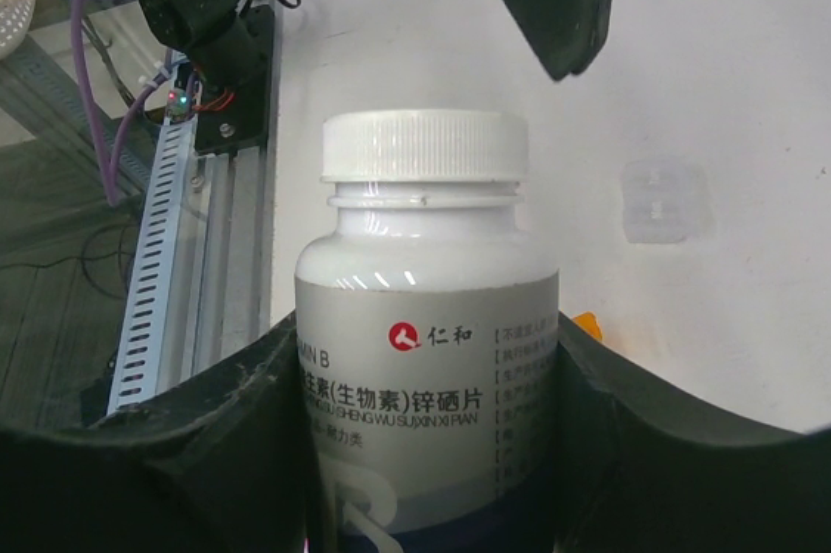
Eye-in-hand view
> Looking at the ribbed cap, how wide is it? Measure in cm. Return JSON.
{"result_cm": 1.1}
> From where this photo was taken, how far away is the ribbed cap? Measure in cm. Return JSON.
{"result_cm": 9.2}
> how far away is the vial from the camera in this shot
Measure in cm. Return JSON.
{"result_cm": 8.9}
> Sanity check: how long is the ribbed cap really? Measure in cm. Return JSON.
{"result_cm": 3.6}
> Please compute the straight-line distance between the vial at (428, 298) and the ribbed cap at (380, 145). Measure in cm. Return JSON.
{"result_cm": 2.6}
